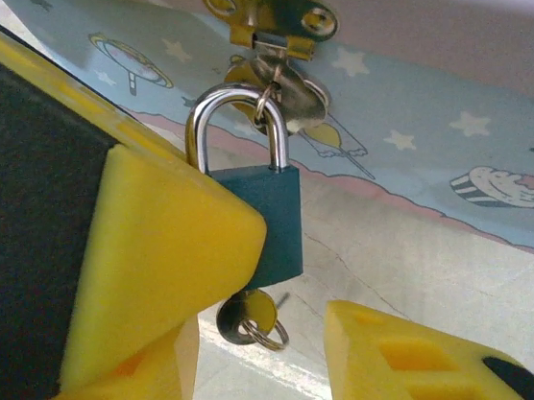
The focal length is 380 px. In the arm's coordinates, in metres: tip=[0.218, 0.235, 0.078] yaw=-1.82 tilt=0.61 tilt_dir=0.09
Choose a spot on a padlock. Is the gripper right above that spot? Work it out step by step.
Padlock: at (268, 221)
Going straight down, the gripper lands at: (259, 320)
Offset right in the image ≈ 0.007 m
Offset up in the image ≈ 0.025 m
Image right, in the arm's axes = (cos(yaw), sin(yaw)) = (cos(-1.82), sin(-1.82)) = (-0.247, -0.969)
Image up, in the arm's axes = (-sin(yaw), cos(yaw)) = (0.969, -0.247)
Move = offset right × image right + offset up × image up = 0.007 × (-0.247, -0.969) + 0.025 × (0.969, -0.247) = (0.022, -0.013) m
Goal = tip + move = (0.218, 0.235) + (0.022, -0.013) = (0.240, 0.222) m
Distance to move = √(0.022² + (-0.013)²) = 0.026 m
Lined up (within 0.02 m)? 0.026 ≥ 0.02, so no
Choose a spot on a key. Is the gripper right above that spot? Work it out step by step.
Key: at (251, 319)
Going straight down, the gripper lands at: (259, 320)
Offset right in the image ≈ 0.001 m
Offset up in the image ≈ 0.002 m
Image right, in the arm's axes = (cos(yaw), sin(yaw)) = (cos(-1.82), sin(-1.82)) = (-0.247, -0.969)
Image up, in the arm's axes = (-sin(yaw), cos(yaw)) = (0.969, -0.247)
Move = offset right × image right + offset up × image up = 0.001 × (-0.247, -0.969) + 0.002 × (0.969, -0.247) = (0.002, -0.001) m
Goal = tip + move = (0.218, 0.235) + (0.002, -0.001) = (0.220, 0.234) m
Distance to move = √(0.002² + (-0.001)²) = 0.002 m
Lined up (within 0.02 m)? 0.002 < 0.02, so yes
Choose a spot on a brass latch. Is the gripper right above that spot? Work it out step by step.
Brass latch: at (271, 10)
Going straight down, the gripper lands at: (259, 320)
Offset right in the image ≈ 0.011 m
Offset up in the image ≈ 0.061 m
Image right, in the arm's axes = (cos(yaw), sin(yaw)) = (cos(-1.82), sin(-1.82)) = (-0.247, -0.969)
Image up, in the arm's axes = (-sin(yaw), cos(yaw)) = (0.969, -0.247)
Move = offset right × image right + offset up × image up = 0.011 × (-0.247, -0.969) + 0.061 × (0.969, -0.247) = (0.056, -0.026) m
Goal = tip + move = (0.218, 0.235) + (0.056, -0.026) = (0.274, 0.209) m
Distance to move = √(0.056² + (-0.026)²) = 0.062 m
Lined up (within 0.02 m)? 0.062 ≥ 0.02, so no
